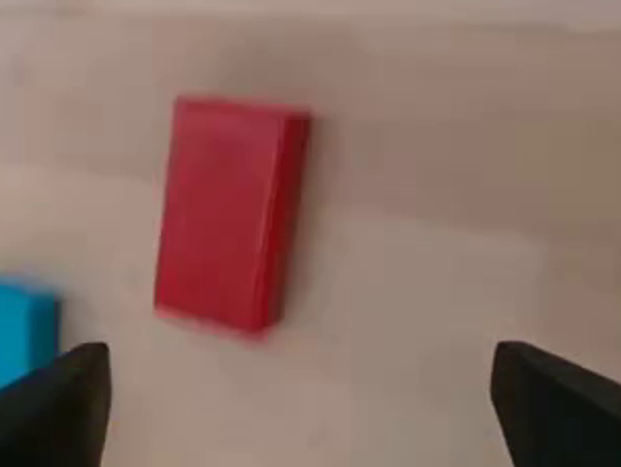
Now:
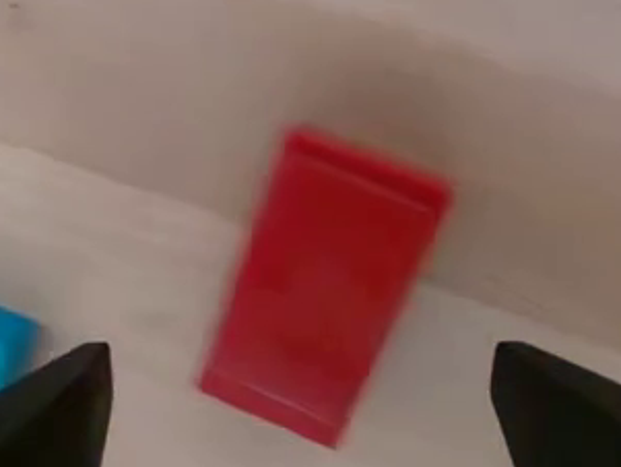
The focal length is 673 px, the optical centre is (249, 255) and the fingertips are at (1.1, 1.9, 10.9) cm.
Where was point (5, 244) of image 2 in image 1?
[30, 235]
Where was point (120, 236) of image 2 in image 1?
[103, 213]
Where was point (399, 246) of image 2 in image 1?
[264, 165]
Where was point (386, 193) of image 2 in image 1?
[247, 127]
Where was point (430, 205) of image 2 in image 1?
[283, 131]
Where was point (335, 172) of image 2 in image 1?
[210, 121]
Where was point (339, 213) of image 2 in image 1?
[218, 150]
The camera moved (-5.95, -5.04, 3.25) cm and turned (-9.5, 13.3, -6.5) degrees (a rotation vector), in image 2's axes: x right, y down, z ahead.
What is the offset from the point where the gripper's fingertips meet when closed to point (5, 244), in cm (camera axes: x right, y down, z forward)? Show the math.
Same point in image 1: (30, 235)
Lens distortion: small
Corrected for the turn = (30, 235) rotated by (9.5, -13.3, 6.5) degrees = (-157, 74)
Disparity in y = 74 - 244 = -170 px
Pixels from centre = 74 - 255 = -181 px
Depth = (focal length * move down - pixels from centre * move ahead) / disparity = (673 * (-5.04) - (-181) * 3.25) / (-170) = (-3391.92 - (-588.25)) / (-170) = -2803.67 / (-170) = 16.5 cm
Right of the camera = (x - centre x) * depth / focal length = (5 - 249) * 16.5 / 673 = -6.0 cm
Down from the camera = (y - centre y) * depth / focal length = (244 - 255) * 16.5 / 673 = -0.3 cm
Offset = (right, down, depth) - fingertips = (-6.0, -0.3, 16.5) - (1.1, 1.9, 10.9) = (-7.1, -2.2, 5.6) cm
If I closed now, would that point be between the fingertips? no
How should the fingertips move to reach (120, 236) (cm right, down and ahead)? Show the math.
Same point in image 1: (103, 213)
Lens distortion: small
Corrected for the turn = (103, 213) rotated by (9.5, -13.3, 6.5) degrees = (-66, 62)
Disparity in x = -66 - 120 = -186 px
Pixels from centre = -66 - 249 = -315 px
Depth = (focal length * move right - pixels from centre * move ahead) / disparity = (673 * (-5.95) - (-315) * 3.25) / (-186) = (-4004.35 - (-1023.75)) / (-186) = -2980.6 / (-186) = 16.0 cm
Right of the camera = (x - centre x) * depth / focal length = (120 - 249) * 16.0 / 673 = -3.1 cm
Down from the camera = (y - centre y) * depth / focal length = (236 - 255) * 16.0 / 673 = -0.5 cm
Offset = (right, down, depth) - fingertips = (-3.1, -0.5, 16.0) - (1.1, 1.9, 10.9) = (-4.2, -2.4, 5.1) cm
If I closed now, would that point be between the fingertips? no
